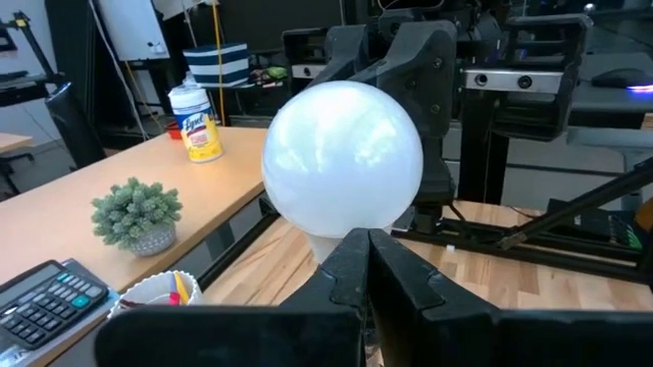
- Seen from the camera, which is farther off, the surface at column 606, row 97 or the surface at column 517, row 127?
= surface at column 606, row 97
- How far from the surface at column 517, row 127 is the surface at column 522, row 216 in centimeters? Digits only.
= 64.2
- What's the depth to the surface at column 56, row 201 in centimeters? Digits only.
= 90.7
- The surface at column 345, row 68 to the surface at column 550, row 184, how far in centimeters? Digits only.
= 233.4
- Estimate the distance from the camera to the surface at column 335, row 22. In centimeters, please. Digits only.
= 303.2
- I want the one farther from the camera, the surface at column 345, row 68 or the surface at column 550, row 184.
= surface at column 550, row 184
